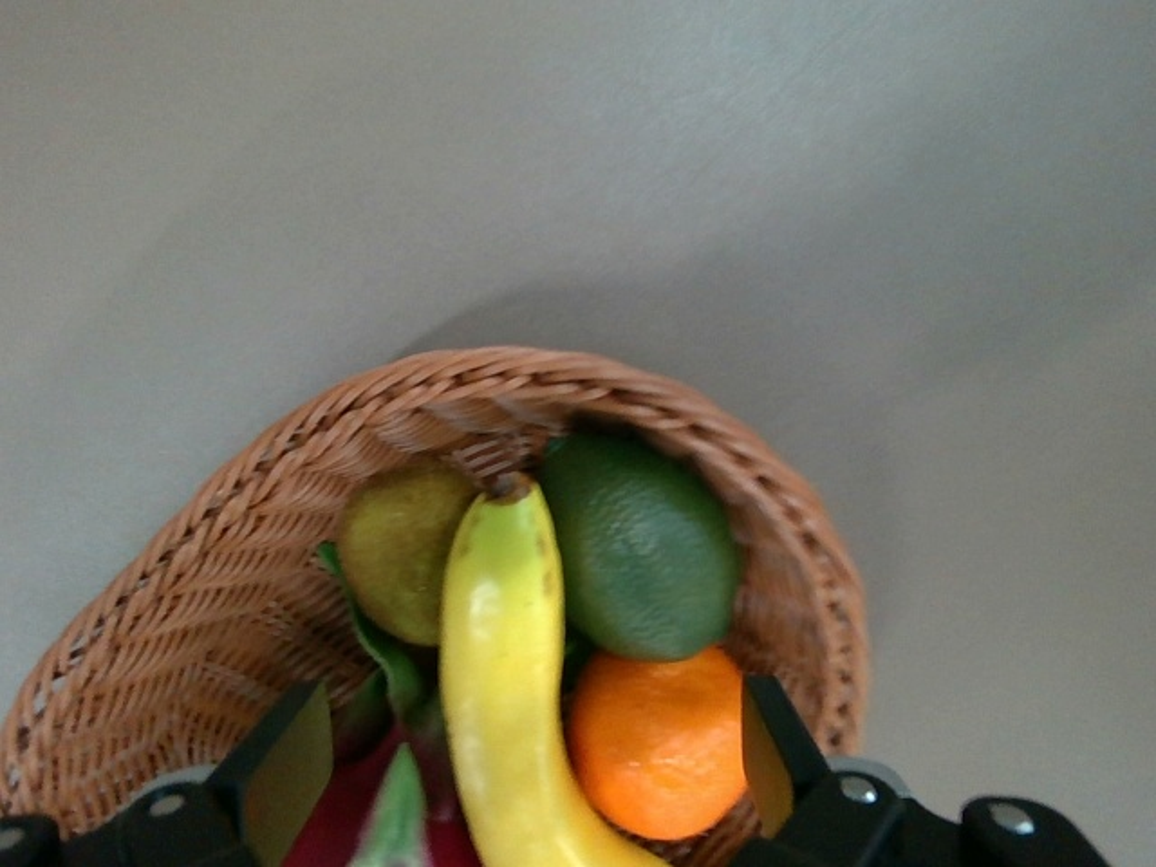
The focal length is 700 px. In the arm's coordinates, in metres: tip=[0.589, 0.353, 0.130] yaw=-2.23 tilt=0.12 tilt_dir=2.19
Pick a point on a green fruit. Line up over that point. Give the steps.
Green fruit: pixel (652, 560)
Where the gripper would land: (548, 608)
Gap right in the image ~ 0.032 m
Gap up in the image ~ 0.008 m
Image right, in the arm's axes = (cos(yaw), sin(yaw)) = (cos(-2.23), sin(-2.23)) = (-0.612, -0.790)
Image up, in the arm's axes = (-sin(yaw), cos(yaw)) = (0.790, -0.612)
Move = gap right * image right + gap up * image up = 0.032 * (-0.612, -0.790) + 0.008 * (0.790, -0.612) = (-0.013, -0.030) m
Target = tip + move = (0.589, 0.353) + (-0.013, -0.030) = (0.576, 0.323) m
Length of the move = sqrt((-0.013)**2 + (-0.030)**2) = 0.033 m
Lined up already (within 0.02 m)? 0.033 >= 0.02, so no
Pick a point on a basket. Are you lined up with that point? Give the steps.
Basket: pixel (226, 613)
Where the gripper would land: (548, 608)
Gap right in the image ~ -0.133 m
Gap up in the image ~ -0.034 m
Image right, in the arm's axes = (cos(yaw), sin(yaw)) = (cos(-2.23), sin(-2.23)) = (-0.612, -0.790)
Image up, in the arm's axes = (-sin(yaw), cos(yaw)) = (0.790, -0.612)
Move = gap right * image right + gap up * image up = -0.133 * (-0.612, -0.790) + (-0.034) * (0.790, -0.612) = (0.055, 0.126) m
Target = tip + move = (0.589, 0.353) + (0.055, 0.126) = (0.644, 0.479) m
Length of the move = sqrt(0.055**2 + 0.126**2) = 0.137 m
Lined up (within 0.02 m)? 0.137 >= 0.02, so no
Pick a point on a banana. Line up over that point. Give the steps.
Banana: pixel (528, 811)
Where the gripper would land: (548, 608)
Gap right in the image ~ -0.008 m
Gap up in the image ~ -0.068 m
Image right, in the arm's axes = (cos(yaw), sin(yaw)) = (cos(-2.23), sin(-2.23)) = (-0.612, -0.790)
Image up, in the arm's axes = (-sin(yaw), cos(yaw)) = (0.790, -0.612)
Move = gap right * image right + gap up * image up = -0.008 * (-0.612, -0.790) + (-0.068) * (0.790, -0.612) = (-0.049, 0.048) m
Target = tip + move = (0.589, 0.353) + (-0.049, 0.048) = (0.540, 0.401) m
Length of the move = sqrt((-0.049)**2 + 0.048**2) = 0.069 m
Lined up already (within 0.02 m)? 0.069 >= 0.02, so no
